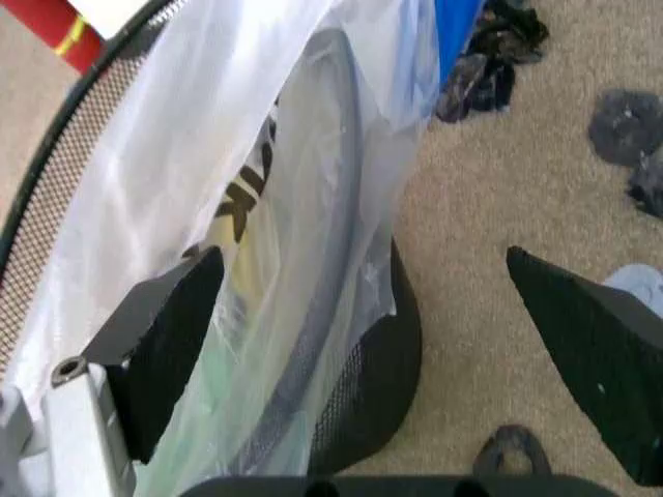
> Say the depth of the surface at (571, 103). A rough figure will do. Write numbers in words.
Thirty-four centimetres
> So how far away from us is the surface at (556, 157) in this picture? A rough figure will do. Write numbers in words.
Thirty-three centimetres
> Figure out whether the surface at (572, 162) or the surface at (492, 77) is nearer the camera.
The surface at (572, 162)
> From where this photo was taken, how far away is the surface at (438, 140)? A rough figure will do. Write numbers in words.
Forty centimetres
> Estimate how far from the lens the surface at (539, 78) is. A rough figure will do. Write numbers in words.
Thirty-six centimetres
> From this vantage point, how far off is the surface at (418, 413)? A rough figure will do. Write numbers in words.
Thirty-two centimetres
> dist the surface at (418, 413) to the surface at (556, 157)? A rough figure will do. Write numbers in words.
Twenty-four centimetres
